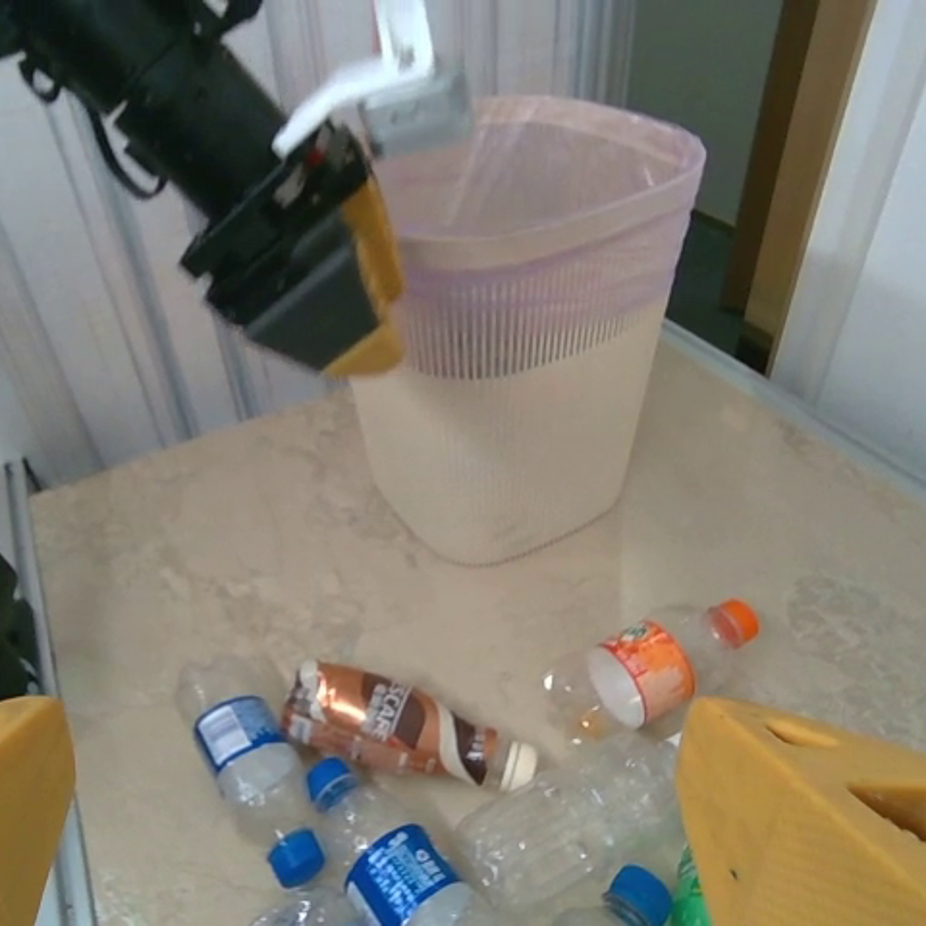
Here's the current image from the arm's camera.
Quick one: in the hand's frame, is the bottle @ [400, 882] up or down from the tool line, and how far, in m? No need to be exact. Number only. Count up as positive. -0.31
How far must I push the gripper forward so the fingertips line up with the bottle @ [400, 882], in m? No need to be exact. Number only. 0.19
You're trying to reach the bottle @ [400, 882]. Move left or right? right
